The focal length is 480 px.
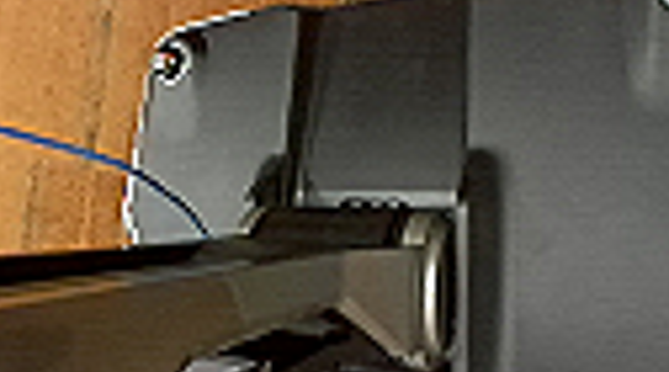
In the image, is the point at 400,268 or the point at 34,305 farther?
the point at 400,268

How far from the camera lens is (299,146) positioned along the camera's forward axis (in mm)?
535

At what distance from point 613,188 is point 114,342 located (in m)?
0.359

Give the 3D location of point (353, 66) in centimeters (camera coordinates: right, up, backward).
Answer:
(2.1, 13.3, -53.2)

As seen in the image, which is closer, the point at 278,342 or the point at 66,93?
the point at 278,342

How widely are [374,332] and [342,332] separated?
22mm

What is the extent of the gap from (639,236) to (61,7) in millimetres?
1292

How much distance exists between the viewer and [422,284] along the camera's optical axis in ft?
1.109

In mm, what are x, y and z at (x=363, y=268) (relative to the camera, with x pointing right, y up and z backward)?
(17, -48, -283)

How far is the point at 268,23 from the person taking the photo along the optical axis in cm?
54.6

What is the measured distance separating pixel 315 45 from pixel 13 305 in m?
0.466

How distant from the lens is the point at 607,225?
1.198ft

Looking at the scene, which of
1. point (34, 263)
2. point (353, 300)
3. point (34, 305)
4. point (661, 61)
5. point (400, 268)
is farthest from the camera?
point (661, 61)

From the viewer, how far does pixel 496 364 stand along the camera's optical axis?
1.238 feet

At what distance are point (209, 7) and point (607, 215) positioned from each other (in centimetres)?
83.1

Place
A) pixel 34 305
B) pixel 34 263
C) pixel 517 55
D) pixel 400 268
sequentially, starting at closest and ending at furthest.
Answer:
pixel 34 305 → pixel 34 263 → pixel 400 268 → pixel 517 55

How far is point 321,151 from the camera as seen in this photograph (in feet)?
1.752

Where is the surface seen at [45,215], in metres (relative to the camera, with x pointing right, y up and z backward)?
(-0.689, -0.070, -1.172)

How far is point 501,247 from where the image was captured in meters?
0.389

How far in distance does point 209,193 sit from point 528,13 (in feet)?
1.265

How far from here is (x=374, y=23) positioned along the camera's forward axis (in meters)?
0.530

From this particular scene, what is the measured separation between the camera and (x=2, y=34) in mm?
1285
